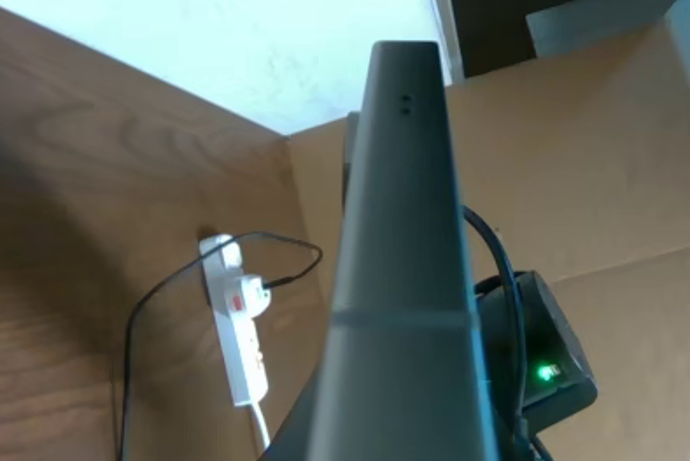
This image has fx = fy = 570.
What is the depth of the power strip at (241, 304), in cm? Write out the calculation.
Actual span: about 18.9 cm
Endpoints: (228, 247), (262, 395)
Span in pixels = sqrt((262 - 228)^2 + (395 - 247)^2) = 152 px
Depth = focal length * actual span / span in pixels = 570 * 18.9 / 152 = 70.9 cm
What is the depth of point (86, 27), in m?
0.557
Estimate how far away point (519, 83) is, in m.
1.082
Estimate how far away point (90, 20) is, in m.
0.548
